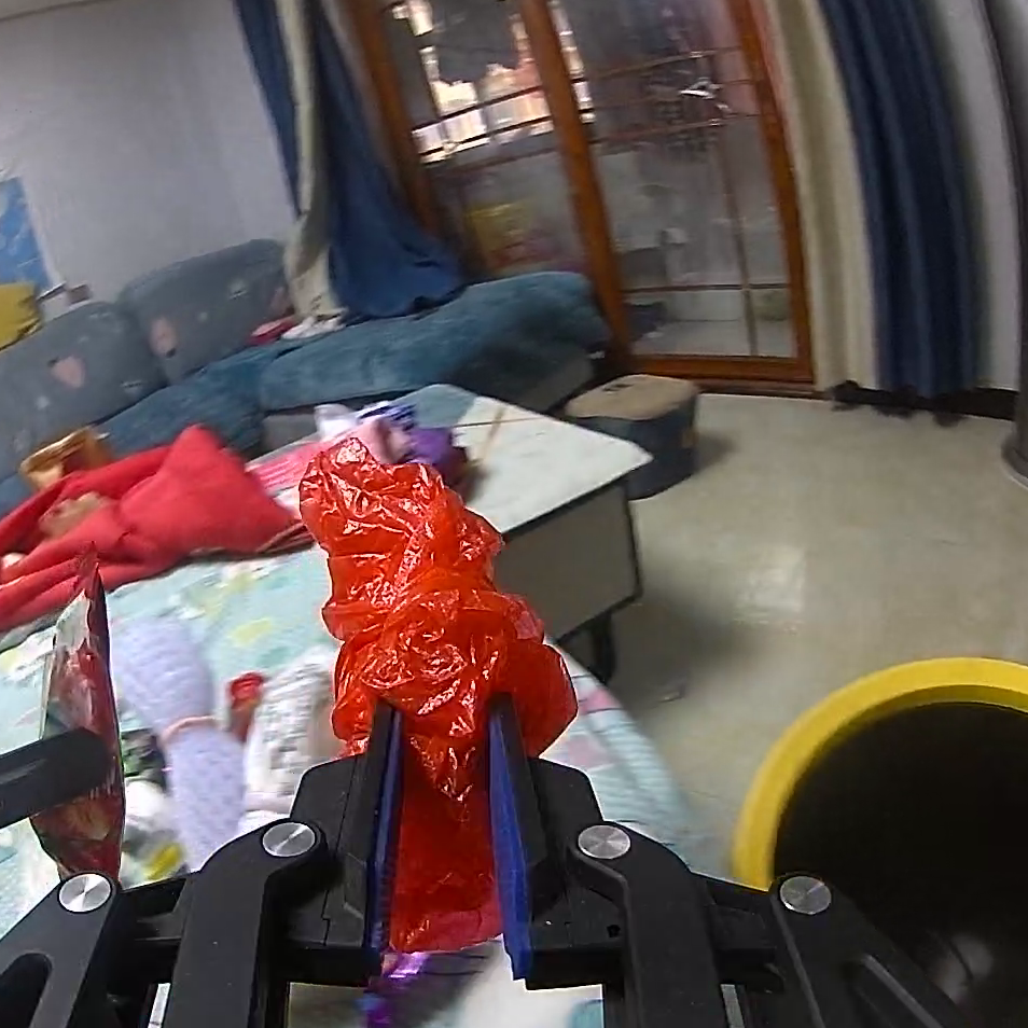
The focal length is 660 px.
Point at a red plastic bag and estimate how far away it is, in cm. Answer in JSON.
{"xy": [428, 633], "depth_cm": 12.3}
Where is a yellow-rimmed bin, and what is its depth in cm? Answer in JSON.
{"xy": [985, 808], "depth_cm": 31.2}
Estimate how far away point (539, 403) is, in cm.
209.8
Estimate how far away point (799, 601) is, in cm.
115.6
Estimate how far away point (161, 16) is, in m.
2.51
